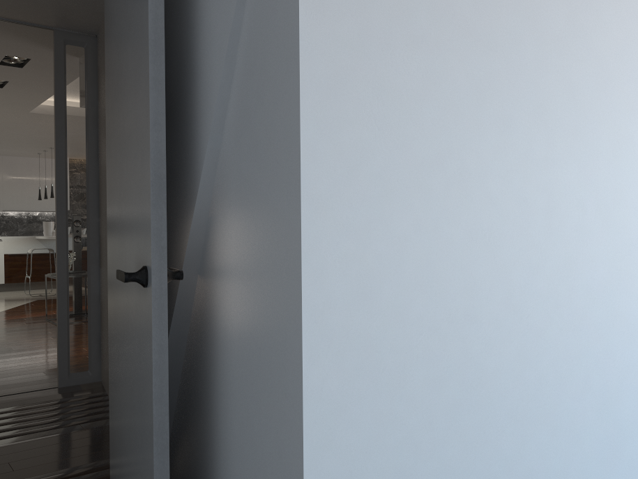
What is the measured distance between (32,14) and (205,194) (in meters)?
3.14

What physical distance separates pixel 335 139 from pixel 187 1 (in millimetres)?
869

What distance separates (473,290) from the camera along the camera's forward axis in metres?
1.38

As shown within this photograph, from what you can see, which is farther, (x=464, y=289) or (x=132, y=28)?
(x=132, y=28)

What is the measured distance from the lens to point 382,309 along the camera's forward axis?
1.28m

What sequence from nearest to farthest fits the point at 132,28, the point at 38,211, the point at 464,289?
the point at 464,289 < the point at 132,28 < the point at 38,211

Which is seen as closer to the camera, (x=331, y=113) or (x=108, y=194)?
(x=331, y=113)

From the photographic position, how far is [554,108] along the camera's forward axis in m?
1.49

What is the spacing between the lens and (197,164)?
1.75 metres

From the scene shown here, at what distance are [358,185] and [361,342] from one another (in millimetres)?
322

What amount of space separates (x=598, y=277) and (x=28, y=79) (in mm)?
5778

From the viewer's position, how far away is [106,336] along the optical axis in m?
4.27

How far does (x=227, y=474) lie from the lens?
1.68 m

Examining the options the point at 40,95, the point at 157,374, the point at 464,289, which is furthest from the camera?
the point at 40,95

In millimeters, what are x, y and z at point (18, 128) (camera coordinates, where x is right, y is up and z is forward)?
(-4090, 1519, 8781)

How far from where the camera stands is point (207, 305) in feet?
6.07

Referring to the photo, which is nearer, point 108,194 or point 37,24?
point 108,194

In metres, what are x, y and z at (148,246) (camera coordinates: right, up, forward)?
(-0.46, -0.02, 1.70)

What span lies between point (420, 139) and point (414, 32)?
0.23 metres

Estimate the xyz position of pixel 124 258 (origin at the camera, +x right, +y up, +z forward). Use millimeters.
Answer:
(-640, -62, 2095)

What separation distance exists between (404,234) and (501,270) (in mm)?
291

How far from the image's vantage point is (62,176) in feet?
14.6

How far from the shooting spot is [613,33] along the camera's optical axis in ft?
5.21
